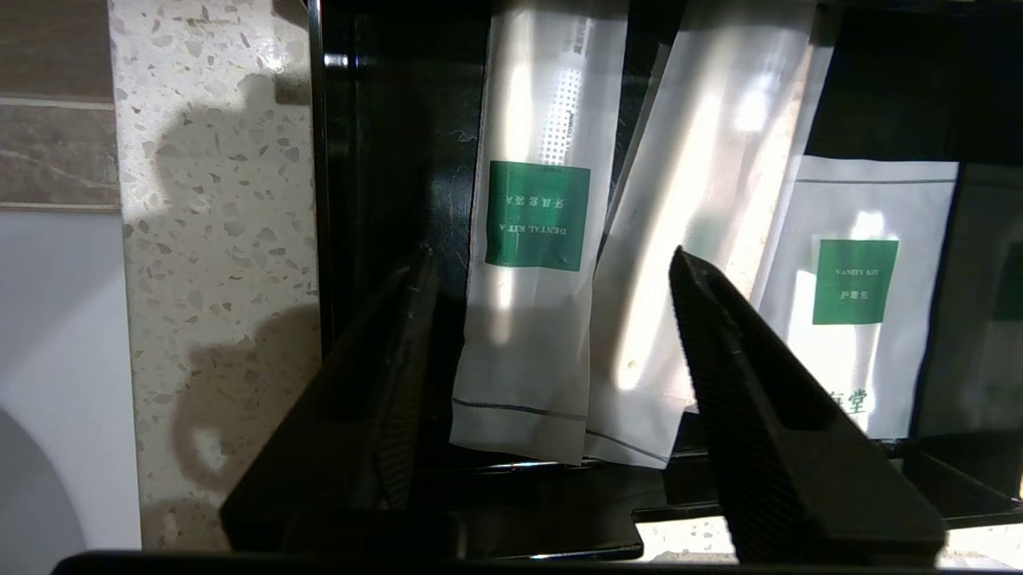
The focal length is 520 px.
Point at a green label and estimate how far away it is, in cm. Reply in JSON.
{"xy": [538, 192], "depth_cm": 14.1}
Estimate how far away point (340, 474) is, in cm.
6.5
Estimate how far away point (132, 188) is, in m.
0.152
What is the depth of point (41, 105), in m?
0.370
